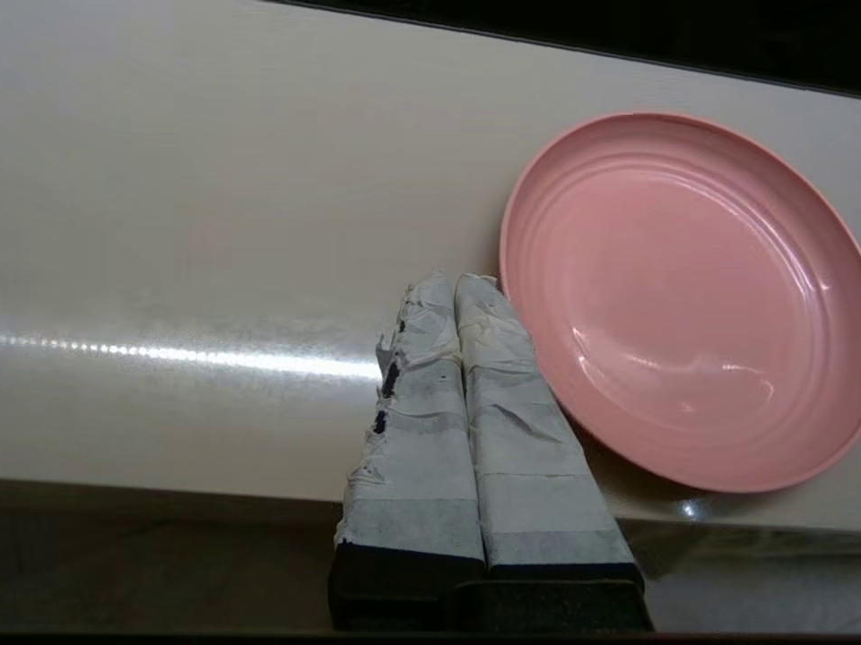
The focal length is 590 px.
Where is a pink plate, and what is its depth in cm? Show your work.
Pixel: (688, 280)
Opposite edges: (610, 116), (783, 486)
Apparent size = sqrt((783 - 610)**2 + (486 - 116)**2) = 408 px
Physical size ~ 19.4 cm
Depth = focal length * physical size / apparent size = 590 * 19.4 / 408 = 28.1 cm
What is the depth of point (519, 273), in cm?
27.6
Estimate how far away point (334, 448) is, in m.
0.249
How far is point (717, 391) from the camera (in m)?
0.281
